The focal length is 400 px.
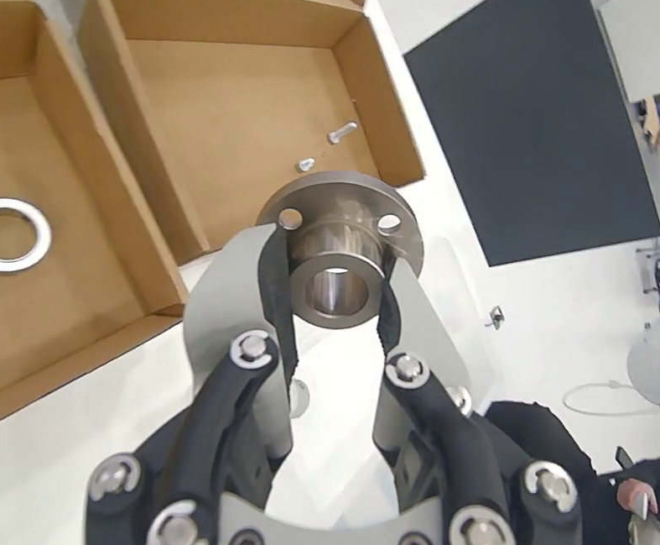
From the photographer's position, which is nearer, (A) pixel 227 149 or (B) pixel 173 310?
(B) pixel 173 310

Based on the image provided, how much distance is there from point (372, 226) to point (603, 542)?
1409mm

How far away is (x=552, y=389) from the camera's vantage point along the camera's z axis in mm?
2599

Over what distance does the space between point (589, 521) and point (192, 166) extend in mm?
1394

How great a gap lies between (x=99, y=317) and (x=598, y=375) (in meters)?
3.911

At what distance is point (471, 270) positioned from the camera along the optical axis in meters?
0.662

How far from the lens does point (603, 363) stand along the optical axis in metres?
3.412

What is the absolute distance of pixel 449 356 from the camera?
0.097 m

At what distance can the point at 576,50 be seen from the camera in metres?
0.941

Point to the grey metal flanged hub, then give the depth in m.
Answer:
[341,230], 0.121 m

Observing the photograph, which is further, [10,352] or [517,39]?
[517,39]

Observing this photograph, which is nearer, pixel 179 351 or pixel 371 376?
pixel 179 351

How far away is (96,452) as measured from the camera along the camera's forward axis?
0.280 metres

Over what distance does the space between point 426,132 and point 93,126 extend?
510 mm

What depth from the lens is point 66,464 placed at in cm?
26.6

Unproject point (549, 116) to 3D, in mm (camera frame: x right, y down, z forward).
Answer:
(586, -416, 1044)

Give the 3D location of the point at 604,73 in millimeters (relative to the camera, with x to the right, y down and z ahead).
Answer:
(661, -479, 927)

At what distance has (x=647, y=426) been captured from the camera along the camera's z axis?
3559 mm
